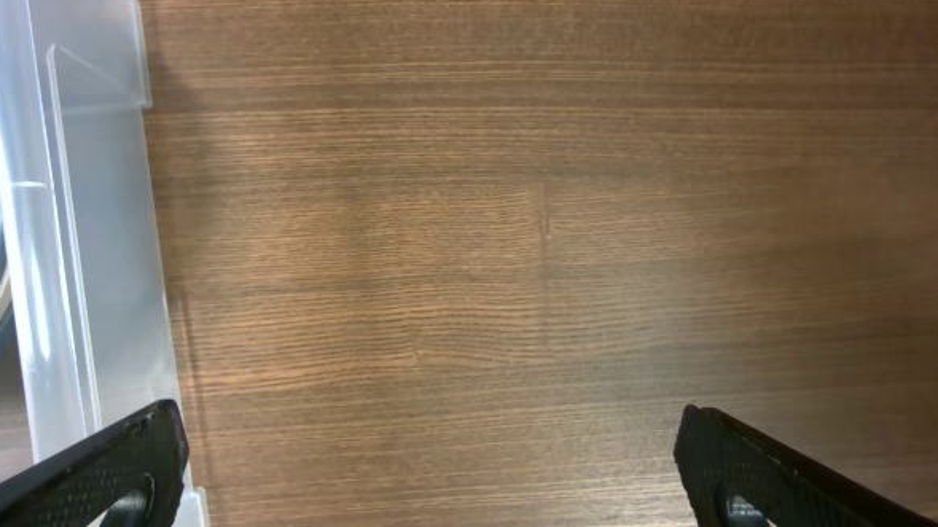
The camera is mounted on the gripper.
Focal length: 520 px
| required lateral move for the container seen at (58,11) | left |
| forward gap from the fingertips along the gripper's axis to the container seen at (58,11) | 10.9 centimeters |
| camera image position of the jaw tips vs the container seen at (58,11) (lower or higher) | lower |
